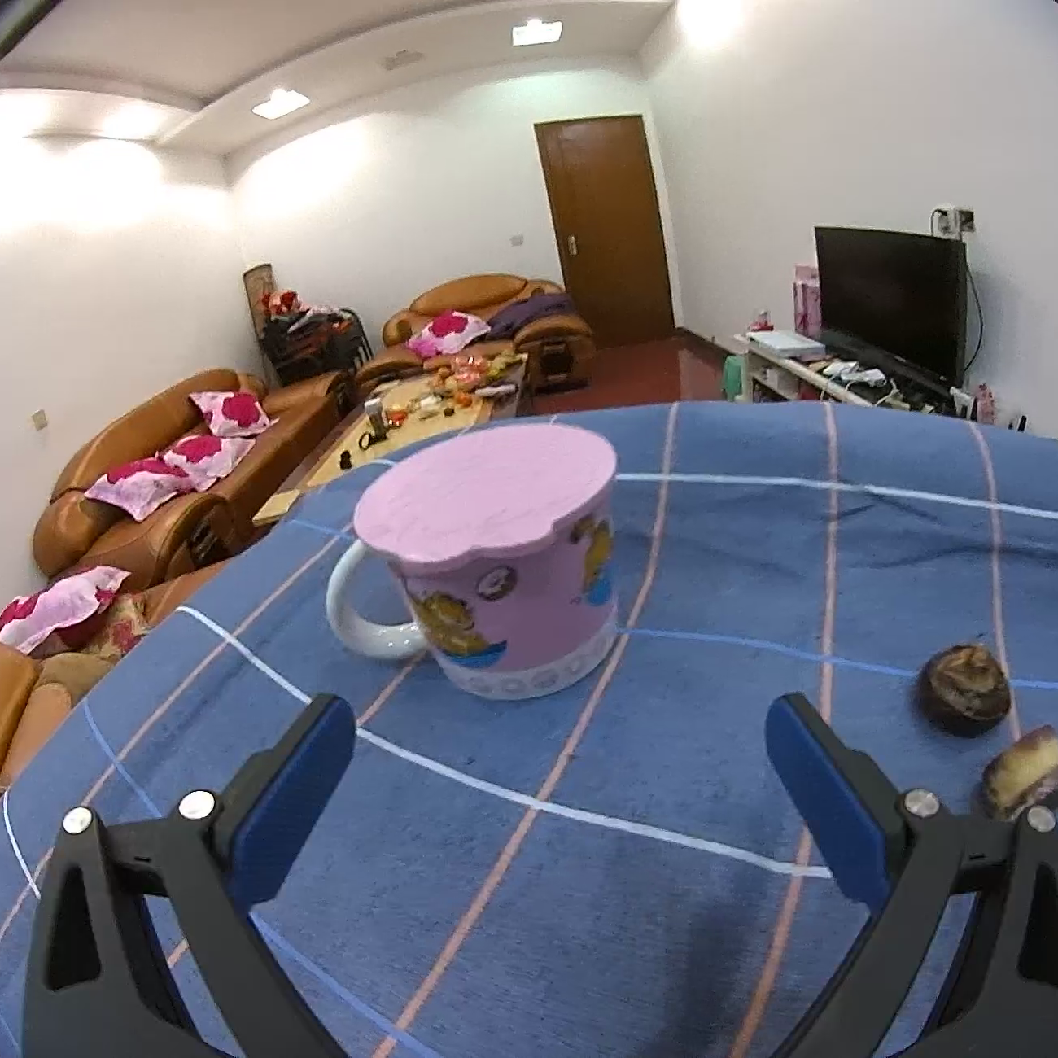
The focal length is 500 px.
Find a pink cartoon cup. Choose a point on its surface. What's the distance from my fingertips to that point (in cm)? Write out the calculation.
Where the fingertips would meet: at (556, 687), depth ≈ 13.1 cm
Pink cartoon cup: at (492, 531), depth ≈ 15.3 cm
Forward = object depth − fingertip depth = 15.3 − 13.1 = 2.2 cm
Right of the fingertips ≈ -2.0 cm
Down from the fingertips ≈ -4.3 cm
Distance = √(forward² + right² + down²) = √(2.2² + (-2.0)² + (-4.3)²) = 5.2 cm
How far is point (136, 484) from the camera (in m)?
1.442
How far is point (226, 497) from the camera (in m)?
1.680
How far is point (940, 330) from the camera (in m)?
1.028
